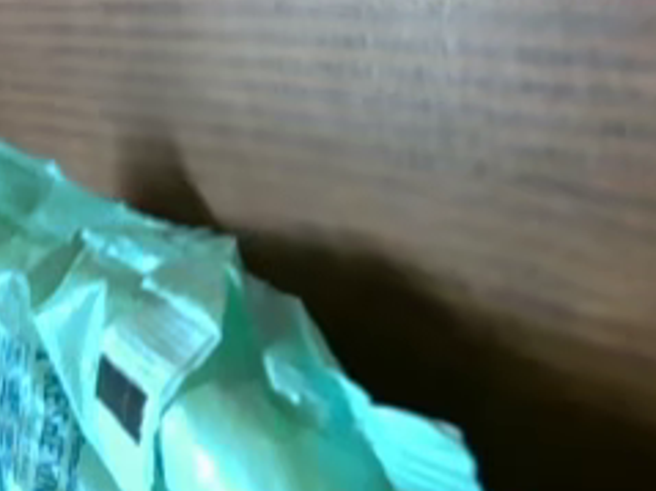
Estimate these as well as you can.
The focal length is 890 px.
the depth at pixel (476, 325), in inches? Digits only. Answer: 3.4
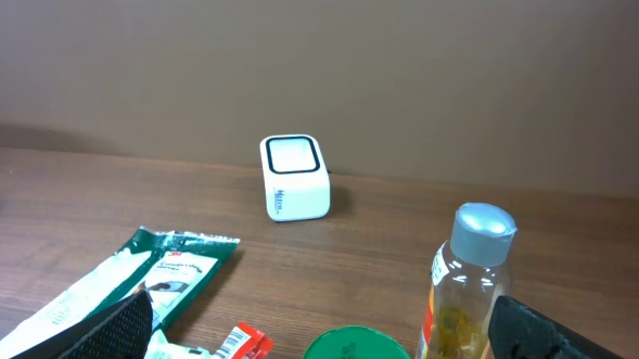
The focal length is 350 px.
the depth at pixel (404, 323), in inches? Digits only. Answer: 12.8
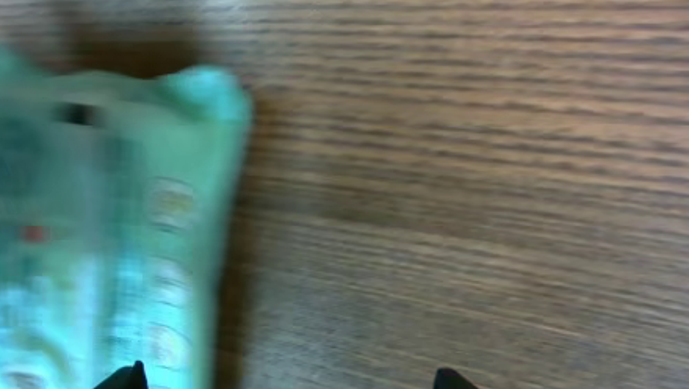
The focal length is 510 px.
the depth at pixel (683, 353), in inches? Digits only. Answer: 4.3
